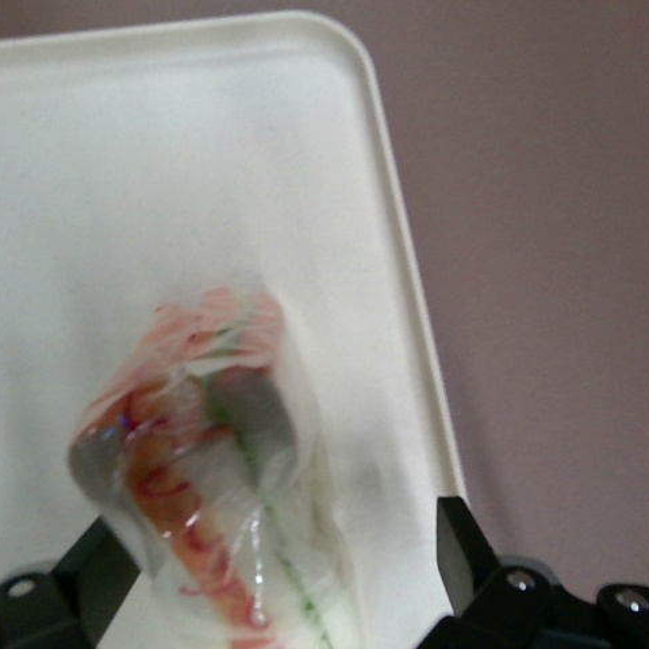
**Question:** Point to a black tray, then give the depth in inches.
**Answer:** not visible

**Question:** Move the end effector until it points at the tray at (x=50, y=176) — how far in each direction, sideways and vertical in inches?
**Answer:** left: 4.1 inches / up: 4.2 inches

